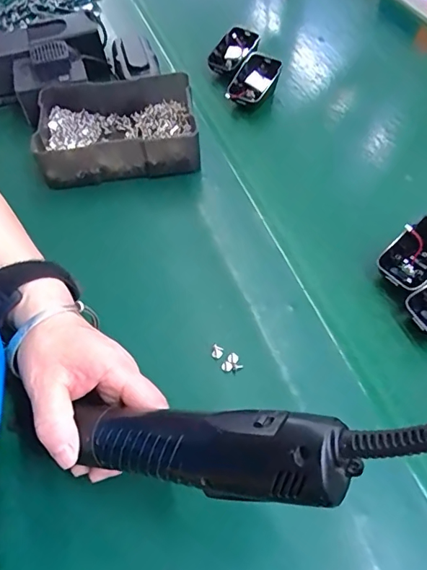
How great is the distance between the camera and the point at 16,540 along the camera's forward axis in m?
0.290

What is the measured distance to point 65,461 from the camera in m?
0.260

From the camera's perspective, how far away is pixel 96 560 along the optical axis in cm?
28.6

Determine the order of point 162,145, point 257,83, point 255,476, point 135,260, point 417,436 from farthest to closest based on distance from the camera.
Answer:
point 257,83, point 135,260, point 162,145, point 255,476, point 417,436

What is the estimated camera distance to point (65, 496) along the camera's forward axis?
0.307m

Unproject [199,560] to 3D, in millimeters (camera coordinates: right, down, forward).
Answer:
(-9, 168, 284)

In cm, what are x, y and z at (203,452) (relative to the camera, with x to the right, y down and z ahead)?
(-0.5, 7.9, 22.2)

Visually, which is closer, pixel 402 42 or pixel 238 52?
pixel 238 52

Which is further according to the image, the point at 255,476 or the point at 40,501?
the point at 40,501

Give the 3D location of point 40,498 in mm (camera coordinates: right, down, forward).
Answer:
(-113, 139, 305)

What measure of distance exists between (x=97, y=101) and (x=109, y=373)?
35.6 centimetres

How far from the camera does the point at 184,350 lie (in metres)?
0.490

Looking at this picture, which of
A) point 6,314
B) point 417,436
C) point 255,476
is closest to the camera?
point 417,436

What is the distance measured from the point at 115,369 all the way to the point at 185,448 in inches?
3.06

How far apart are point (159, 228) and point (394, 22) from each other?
1.780ft

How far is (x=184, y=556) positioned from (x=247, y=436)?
12.9 centimetres

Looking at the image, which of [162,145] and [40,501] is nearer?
[40,501]

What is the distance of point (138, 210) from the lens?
49.1cm

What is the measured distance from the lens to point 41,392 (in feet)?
0.890

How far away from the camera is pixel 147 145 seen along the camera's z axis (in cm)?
46.1

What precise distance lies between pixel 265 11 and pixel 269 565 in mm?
1138

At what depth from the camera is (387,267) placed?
0.399m

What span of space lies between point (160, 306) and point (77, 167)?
0.538 feet
